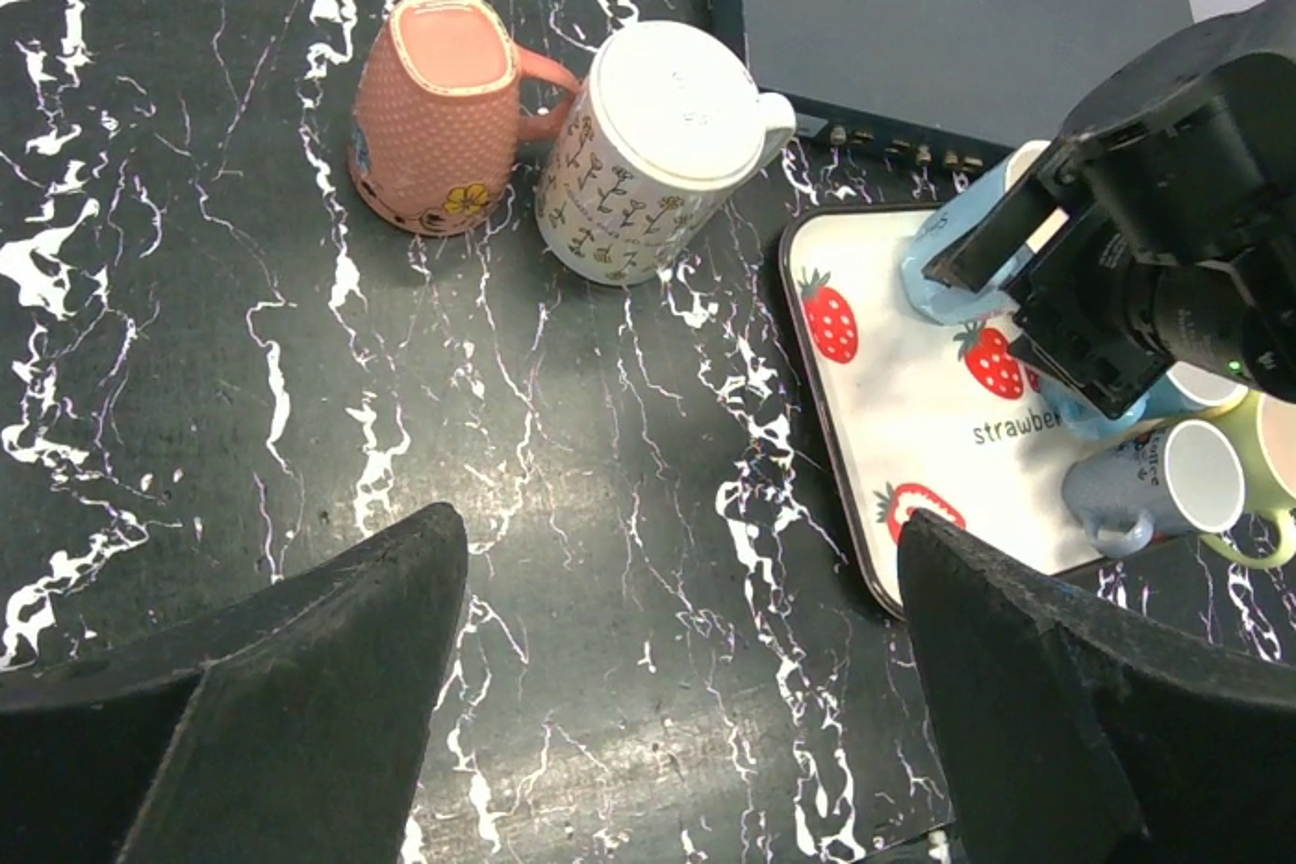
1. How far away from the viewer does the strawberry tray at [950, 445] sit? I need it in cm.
52.1 centimeters
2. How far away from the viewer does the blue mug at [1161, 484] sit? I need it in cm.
47.0 centimeters
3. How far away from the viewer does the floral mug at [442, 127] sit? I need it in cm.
34.5 centimeters
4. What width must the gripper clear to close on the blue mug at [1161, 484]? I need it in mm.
62 millimeters
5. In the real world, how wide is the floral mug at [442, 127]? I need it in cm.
7.8 centimeters
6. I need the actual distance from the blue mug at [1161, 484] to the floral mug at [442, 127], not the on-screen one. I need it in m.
0.437 meters
